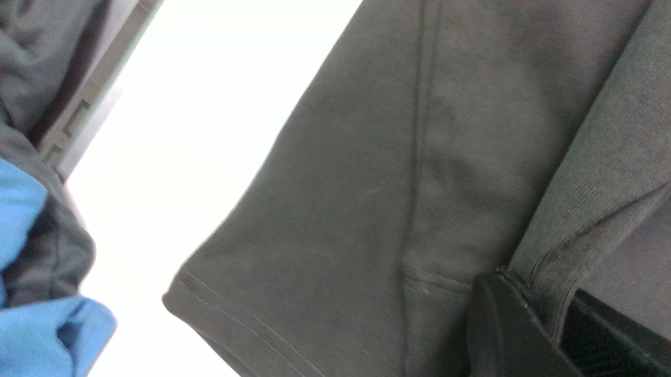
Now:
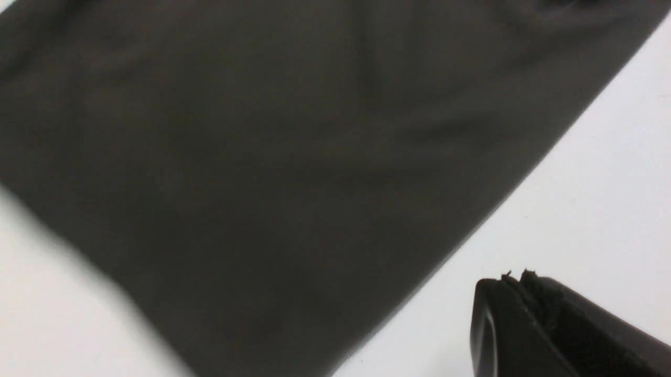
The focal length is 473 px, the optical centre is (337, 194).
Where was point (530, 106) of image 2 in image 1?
out of view
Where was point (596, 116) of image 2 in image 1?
out of view
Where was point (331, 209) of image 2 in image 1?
out of view
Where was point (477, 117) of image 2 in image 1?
out of view
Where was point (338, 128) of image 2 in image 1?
out of view
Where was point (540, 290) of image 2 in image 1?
on the gripper
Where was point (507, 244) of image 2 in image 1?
out of view
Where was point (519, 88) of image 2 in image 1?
out of view
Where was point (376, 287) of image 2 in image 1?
out of view
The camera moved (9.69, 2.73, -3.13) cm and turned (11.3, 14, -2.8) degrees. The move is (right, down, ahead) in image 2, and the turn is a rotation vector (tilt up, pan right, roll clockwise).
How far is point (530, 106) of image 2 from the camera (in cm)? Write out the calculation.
Match in image 1: out of view, so can't triangulate
Estimated depth ≈ 26.2 cm
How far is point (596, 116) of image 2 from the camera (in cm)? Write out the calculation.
Match in image 1: out of view, so can't triangulate
Estimated depth ≈ 26.1 cm
